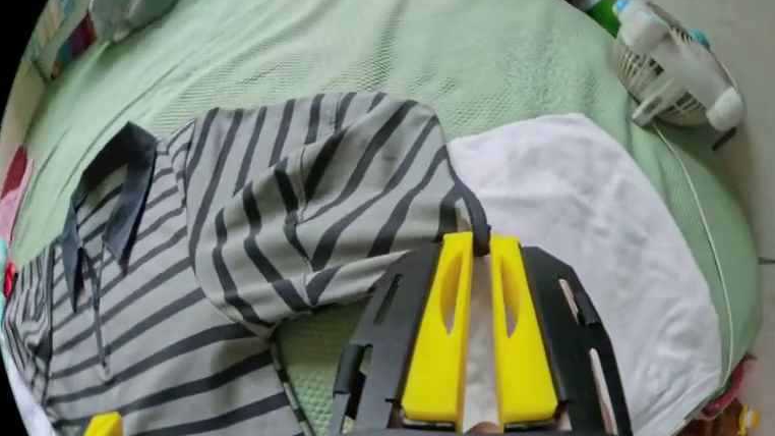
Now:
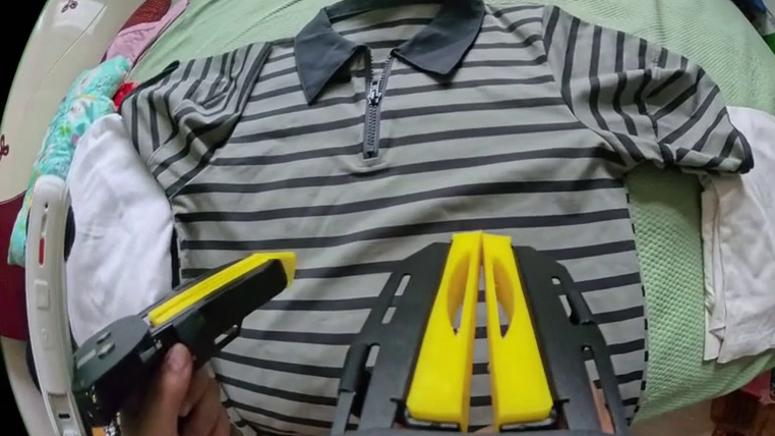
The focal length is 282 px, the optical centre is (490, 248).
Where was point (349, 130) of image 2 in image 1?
[92, 339]
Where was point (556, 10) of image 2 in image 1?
[212, 116]
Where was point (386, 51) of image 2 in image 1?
[100, 238]
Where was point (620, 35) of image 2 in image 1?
[290, 105]
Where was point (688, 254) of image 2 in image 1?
hidden
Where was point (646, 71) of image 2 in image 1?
[275, 165]
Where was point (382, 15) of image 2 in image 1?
[97, 194]
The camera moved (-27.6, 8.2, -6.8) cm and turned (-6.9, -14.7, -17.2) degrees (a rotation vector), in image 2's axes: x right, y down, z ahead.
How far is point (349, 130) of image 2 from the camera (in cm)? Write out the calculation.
Match in image 1: (92, 339)
Lens distortion: too large to triangulate
Depth ≈ 27.8 cm
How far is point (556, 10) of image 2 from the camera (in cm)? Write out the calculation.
Match in image 1: (212, 116)
Lens distortion: too large to triangulate
Depth ≈ 30.3 cm
